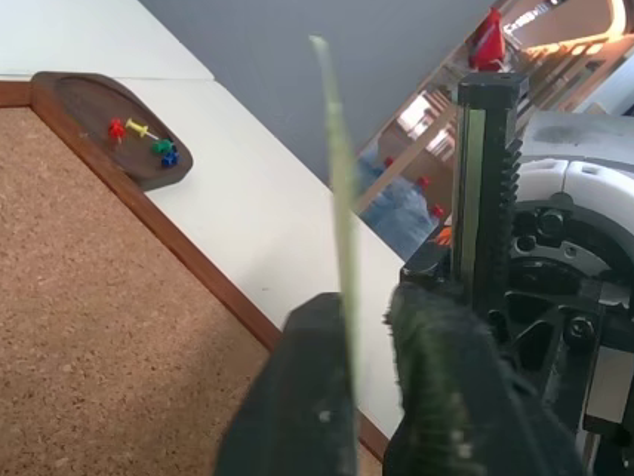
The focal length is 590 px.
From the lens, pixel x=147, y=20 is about 24 inches away.
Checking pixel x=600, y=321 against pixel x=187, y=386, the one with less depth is pixel x=600, y=321.
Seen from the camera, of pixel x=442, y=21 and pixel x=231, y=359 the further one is pixel x=442, y=21.
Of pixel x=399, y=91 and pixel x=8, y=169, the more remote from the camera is pixel x=399, y=91.
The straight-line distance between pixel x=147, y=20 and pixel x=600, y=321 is 23 inches.
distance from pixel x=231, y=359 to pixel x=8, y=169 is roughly 5 inches
